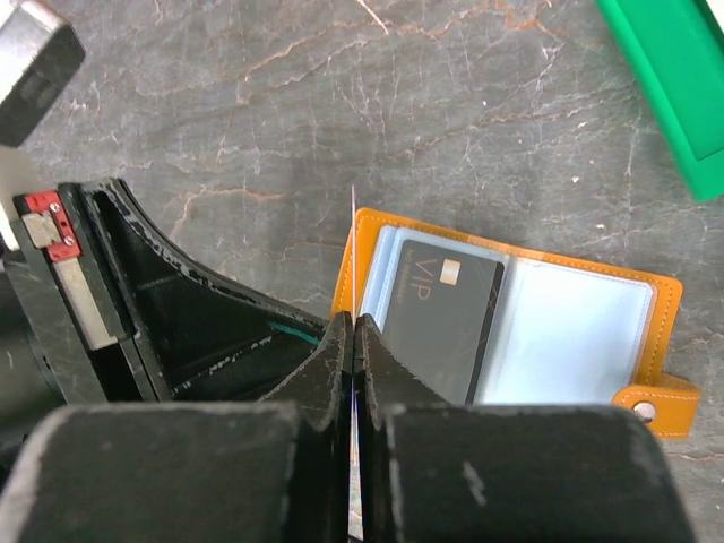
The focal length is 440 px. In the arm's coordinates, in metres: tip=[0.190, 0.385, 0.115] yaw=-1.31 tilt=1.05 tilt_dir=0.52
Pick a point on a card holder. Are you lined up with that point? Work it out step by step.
Card holder: pixel (604, 302)
Spot straight below the gripper: (416, 324)
Gap right in the image ≈ 0.084 m
Gap up in the image ≈ 0.009 m
Image right, in the arm's axes = (cos(yaw), sin(yaw)) = (cos(-1.31), sin(-1.31)) = (0.258, -0.966)
Image up, in the arm's axes = (-sin(yaw), cos(yaw)) = (0.966, 0.258)
Move = gap right × image right + gap up × image up = 0.084 × (0.258, -0.966) + 0.009 × (0.966, 0.258) = (0.030, -0.079) m
Goal = tip + move = (0.190, 0.385) + (0.030, -0.079) = (0.220, 0.306) m
Length of the move = √(0.030² + (-0.079)²) = 0.085 m
Lined up (within 0.02 m)? 0.085 ≥ 0.02, so no
